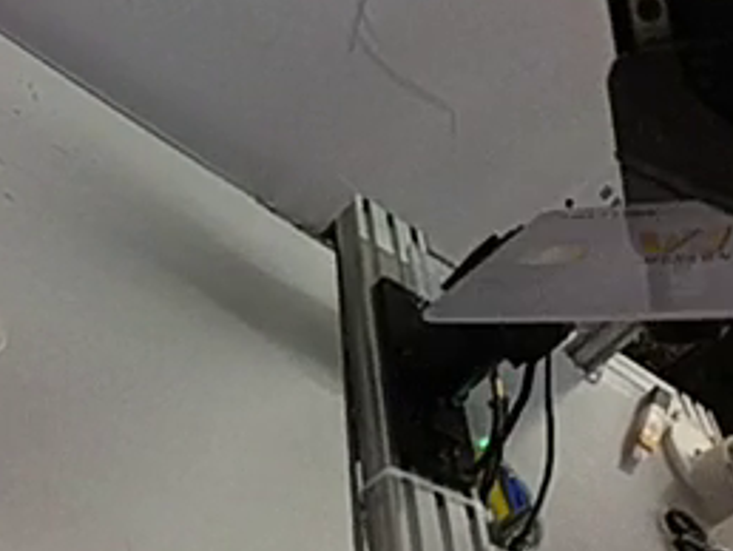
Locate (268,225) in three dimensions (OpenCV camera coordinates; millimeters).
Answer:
(-78, -40, 773)

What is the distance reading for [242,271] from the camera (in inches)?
27.80

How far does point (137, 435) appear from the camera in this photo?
20.50 inches

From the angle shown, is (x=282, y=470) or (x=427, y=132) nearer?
(x=282, y=470)

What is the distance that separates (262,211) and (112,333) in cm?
25.1

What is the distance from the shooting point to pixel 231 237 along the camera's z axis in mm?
724

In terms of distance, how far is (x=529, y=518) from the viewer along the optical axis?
708 mm

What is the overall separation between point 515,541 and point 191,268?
0.987 feet

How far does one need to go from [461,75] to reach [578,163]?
0.142 metres

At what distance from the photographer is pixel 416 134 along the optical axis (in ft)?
2.689

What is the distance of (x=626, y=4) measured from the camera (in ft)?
0.703

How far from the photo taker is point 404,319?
765 millimetres

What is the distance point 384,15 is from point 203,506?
42.0cm

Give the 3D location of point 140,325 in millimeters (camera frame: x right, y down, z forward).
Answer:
(-138, 32, 585)

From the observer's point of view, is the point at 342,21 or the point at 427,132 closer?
the point at 342,21

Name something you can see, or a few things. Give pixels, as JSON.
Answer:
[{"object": "pale card", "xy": [677, 276]}]

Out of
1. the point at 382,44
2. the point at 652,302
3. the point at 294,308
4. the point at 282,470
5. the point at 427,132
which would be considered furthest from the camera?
the point at 427,132

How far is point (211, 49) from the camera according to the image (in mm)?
752
